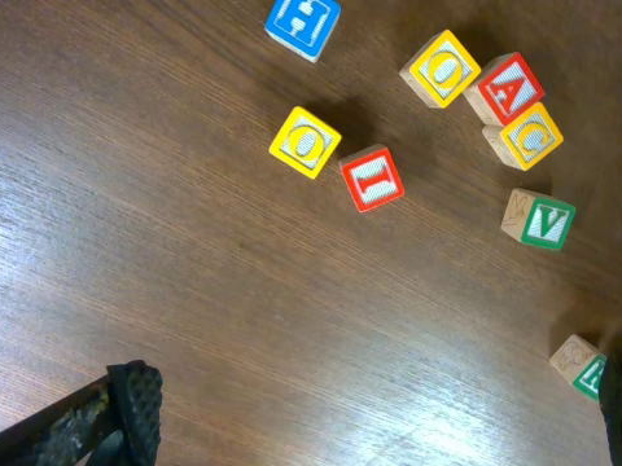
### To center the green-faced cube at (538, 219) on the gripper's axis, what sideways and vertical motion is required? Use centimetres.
Right 10.7 cm, then down 3.5 cm

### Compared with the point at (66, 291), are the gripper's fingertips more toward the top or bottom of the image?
Bottom

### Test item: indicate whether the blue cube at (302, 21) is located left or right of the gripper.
Left

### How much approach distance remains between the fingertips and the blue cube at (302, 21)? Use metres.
0.173 m

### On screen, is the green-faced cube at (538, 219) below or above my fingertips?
Above

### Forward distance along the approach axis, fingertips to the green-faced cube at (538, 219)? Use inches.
6.7 in

